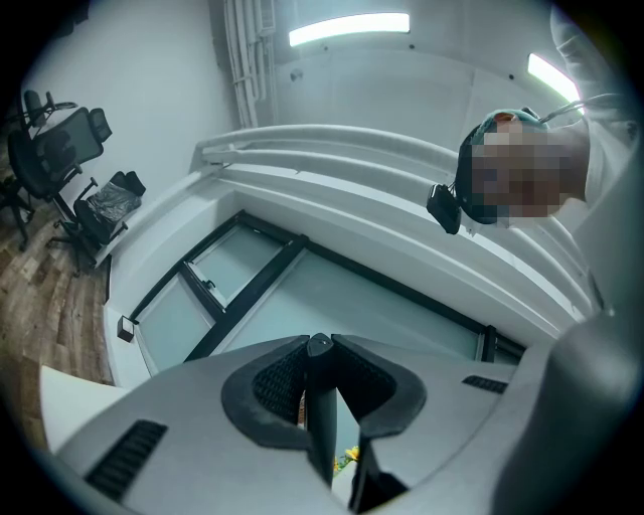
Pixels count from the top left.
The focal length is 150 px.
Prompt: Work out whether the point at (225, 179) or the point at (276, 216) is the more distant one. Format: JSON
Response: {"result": "point at (225, 179)"}

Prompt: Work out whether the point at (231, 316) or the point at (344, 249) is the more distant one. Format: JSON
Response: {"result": "point at (344, 249)"}

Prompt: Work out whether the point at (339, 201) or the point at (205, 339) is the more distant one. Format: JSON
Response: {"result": "point at (339, 201)"}

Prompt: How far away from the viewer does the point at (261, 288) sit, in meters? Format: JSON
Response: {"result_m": 1.011}

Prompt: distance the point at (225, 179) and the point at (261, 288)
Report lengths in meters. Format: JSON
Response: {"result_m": 1.662}

